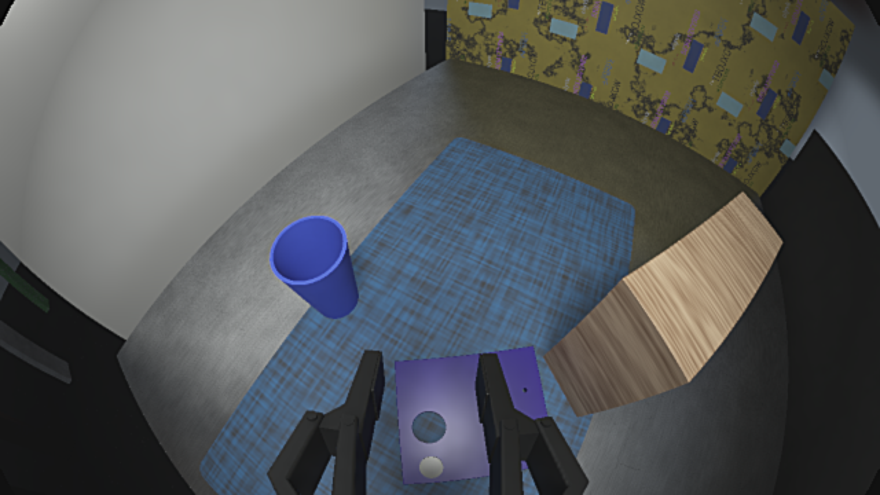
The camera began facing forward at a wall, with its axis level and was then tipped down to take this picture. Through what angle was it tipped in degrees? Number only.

55

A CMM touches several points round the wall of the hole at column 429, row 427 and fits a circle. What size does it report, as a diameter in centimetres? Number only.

2.9

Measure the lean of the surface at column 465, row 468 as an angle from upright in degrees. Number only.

90

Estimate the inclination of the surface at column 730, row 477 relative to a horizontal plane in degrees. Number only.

0

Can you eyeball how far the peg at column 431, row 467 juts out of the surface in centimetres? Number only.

0.6

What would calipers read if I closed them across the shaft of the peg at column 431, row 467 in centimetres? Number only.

1.9

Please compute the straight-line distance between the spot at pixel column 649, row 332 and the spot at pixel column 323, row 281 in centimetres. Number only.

22.4

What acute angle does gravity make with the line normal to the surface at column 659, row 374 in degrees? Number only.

90

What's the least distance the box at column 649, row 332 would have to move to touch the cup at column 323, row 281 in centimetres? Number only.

18.5

